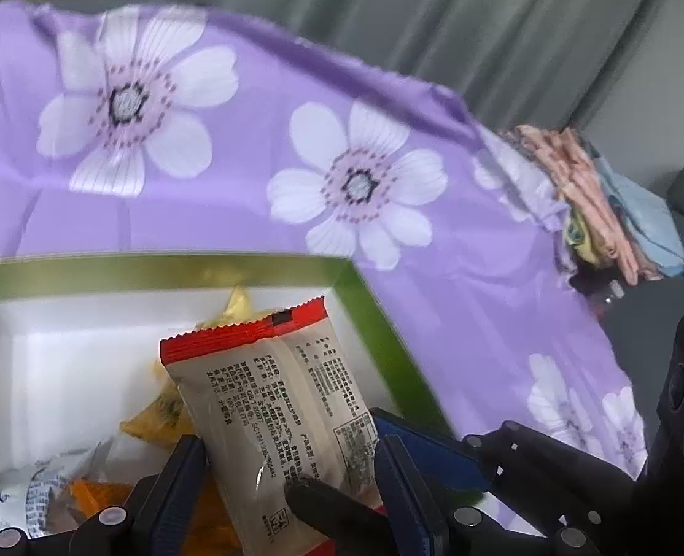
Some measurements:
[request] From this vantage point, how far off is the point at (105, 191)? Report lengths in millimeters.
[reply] 350 mm or so.
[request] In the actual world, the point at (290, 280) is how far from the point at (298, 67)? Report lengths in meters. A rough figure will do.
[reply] They're about 0.28 m apart.
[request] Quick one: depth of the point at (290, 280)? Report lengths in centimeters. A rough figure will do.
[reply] The camera is 28 cm from the point at (290, 280).
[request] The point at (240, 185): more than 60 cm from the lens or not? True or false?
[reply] False
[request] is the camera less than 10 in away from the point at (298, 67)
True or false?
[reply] False
